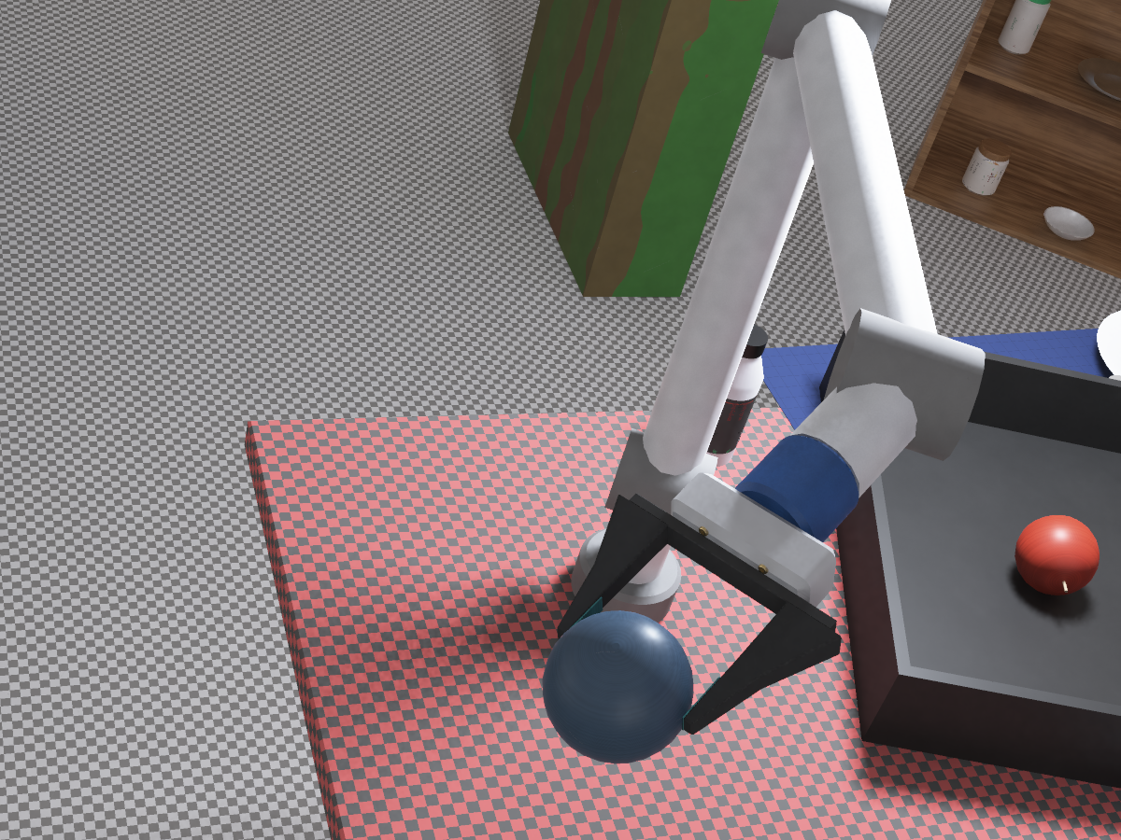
Tell me the distance from the camera to pixel (x=779, y=281).
Options: 10 feet | 16 feet | 6 feet
-> 10 feet
Where along the depth axis is the ball located at (x=617, y=687), counting from the camera?
Options: 2 feet | 1 foot | 5 feet | 10 feet
-> 2 feet
From this vantage point, how far off is pixel (x=518, y=258)?
Options: 42 feet | 16 feet | 26 feet | 9 feet
-> 9 feet
Can you measure pixel (x=564, y=595) to the ball located at (x=617, y=687)?
Options: 1 foot | 2 feet | 4 feet
-> 2 feet
What's the depth of pixel (x=978, y=122) in this frame?
Options: 6 feet | 11 feet | 22 feet
-> 11 feet
distance from camera to pixel (x=1057, y=567)?
Options: 4 feet | 9 feet
-> 4 feet
closer to camera: pixel (x=633, y=719) or pixel (x=590, y=770)?
Options: pixel (x=590, y=770) | pixel (x=633, y=719)
-> pixel (x=633, y=719)
Report the depth value at pixel (x=564, y=595).
Options: 11 feet | 4 feet | 7 feet
-> 4 feet
